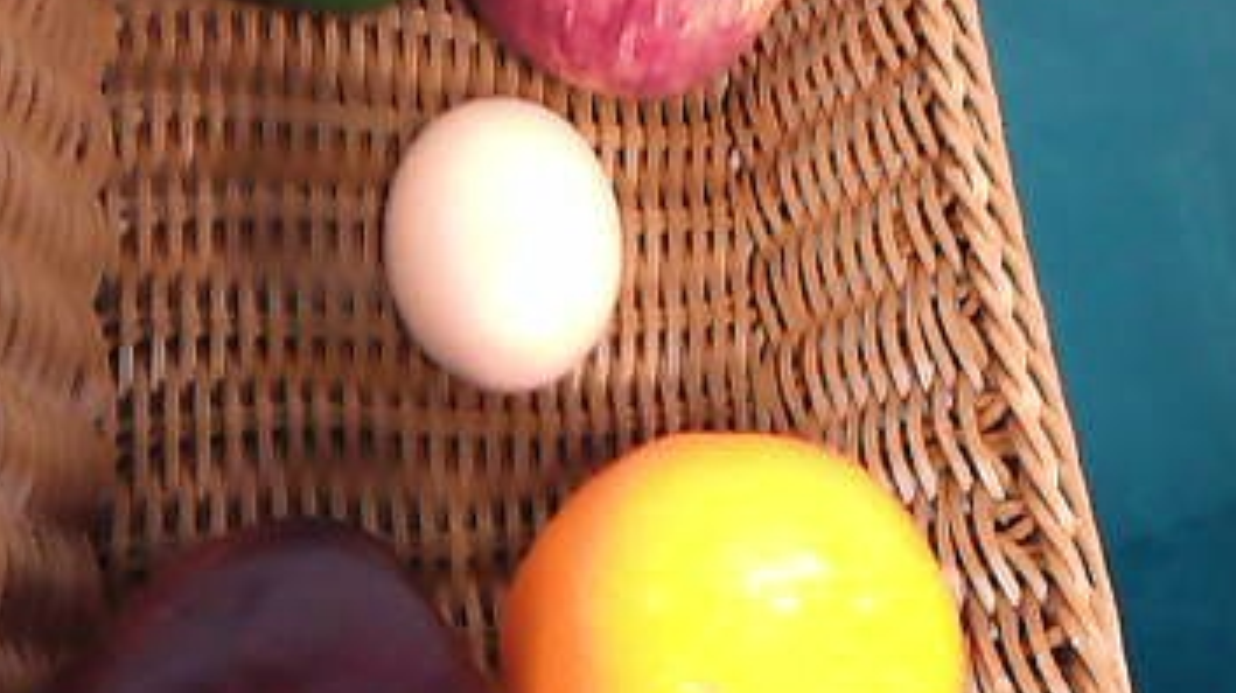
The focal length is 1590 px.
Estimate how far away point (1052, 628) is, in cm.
28.2
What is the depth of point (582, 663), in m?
0.248
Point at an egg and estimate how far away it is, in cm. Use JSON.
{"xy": [505, 243], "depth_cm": 27.9}
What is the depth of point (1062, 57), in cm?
40.8
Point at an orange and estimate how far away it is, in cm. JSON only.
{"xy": [730, 586], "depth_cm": 25.0}
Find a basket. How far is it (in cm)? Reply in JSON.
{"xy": [124, 348], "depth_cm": 28.9}
